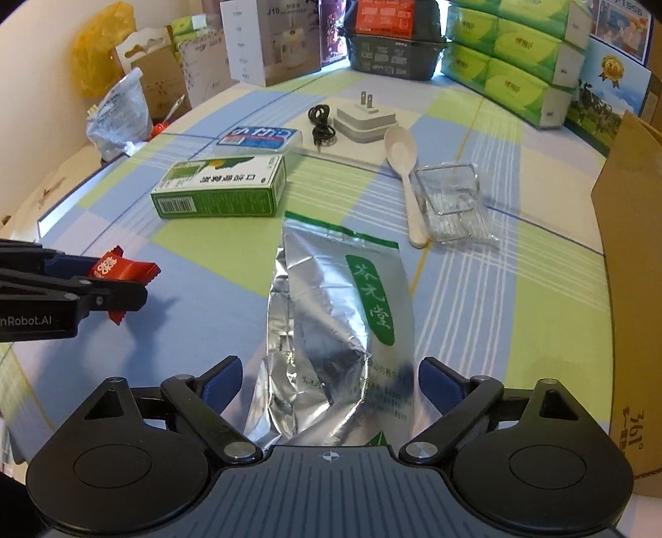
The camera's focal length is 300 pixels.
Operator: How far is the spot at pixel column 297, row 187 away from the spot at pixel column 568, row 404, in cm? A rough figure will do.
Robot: about 26 centimetres
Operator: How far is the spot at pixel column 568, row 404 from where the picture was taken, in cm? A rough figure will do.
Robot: about 6 centimetres
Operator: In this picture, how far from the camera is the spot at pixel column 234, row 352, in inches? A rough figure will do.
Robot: about 7 inches
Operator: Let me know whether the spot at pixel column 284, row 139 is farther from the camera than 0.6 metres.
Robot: nope
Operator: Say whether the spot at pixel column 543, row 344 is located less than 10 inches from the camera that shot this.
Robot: yep
